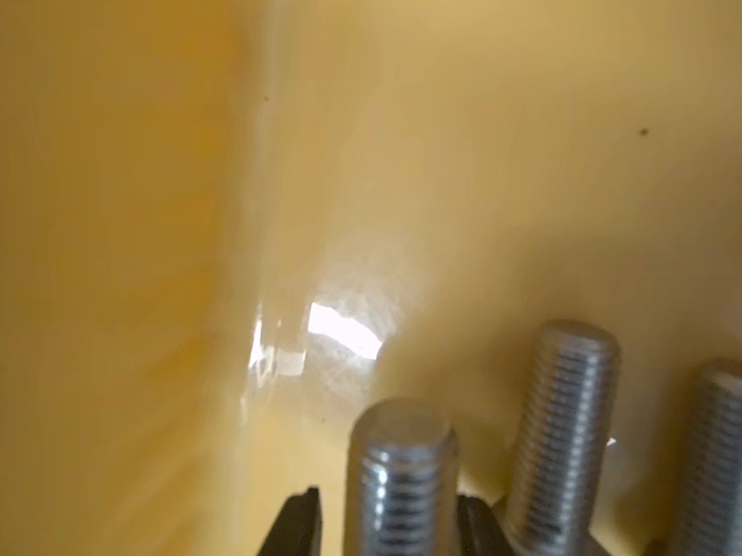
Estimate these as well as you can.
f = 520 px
Distance of the slim silver bolt at x=401, y=451 from the lens (inches)? Roughly is fine.
approx. 3 inches

Using the camera on the wrist, should the hand be nudged up or down to point right at the slim silver bolt at x=401, y=451?
up

